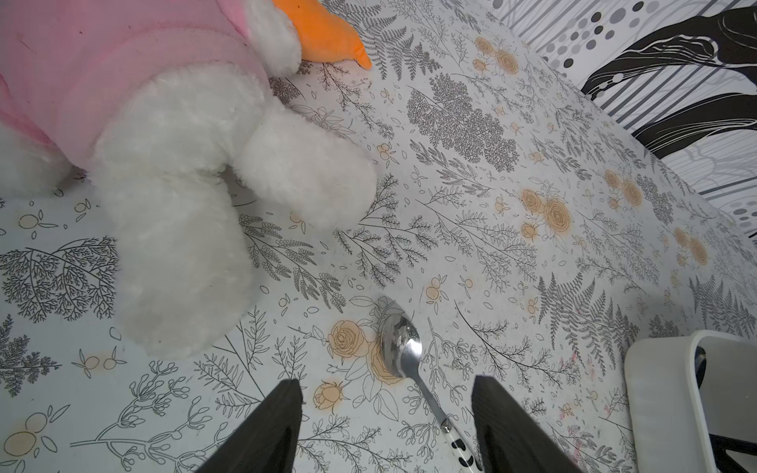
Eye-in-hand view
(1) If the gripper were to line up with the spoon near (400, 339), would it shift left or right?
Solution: right
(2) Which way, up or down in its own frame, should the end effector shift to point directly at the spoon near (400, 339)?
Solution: down
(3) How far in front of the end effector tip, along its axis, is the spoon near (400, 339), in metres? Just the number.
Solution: 0.091
